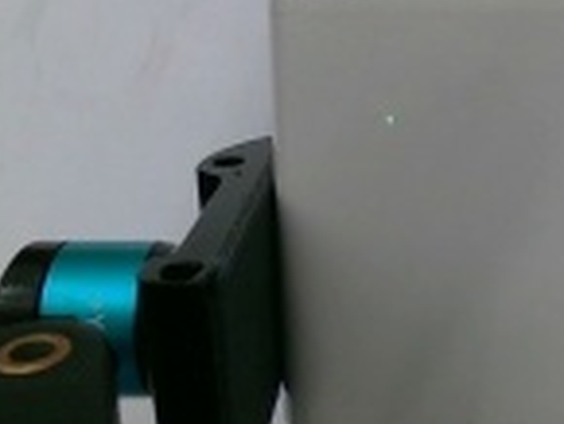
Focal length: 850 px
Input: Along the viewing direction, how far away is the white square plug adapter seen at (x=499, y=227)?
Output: ~8.5cm
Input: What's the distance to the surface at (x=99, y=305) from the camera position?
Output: ~8.7cm
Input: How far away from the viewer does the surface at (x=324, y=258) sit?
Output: ~9.0cm
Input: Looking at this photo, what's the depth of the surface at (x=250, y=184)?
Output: ~9.3cm
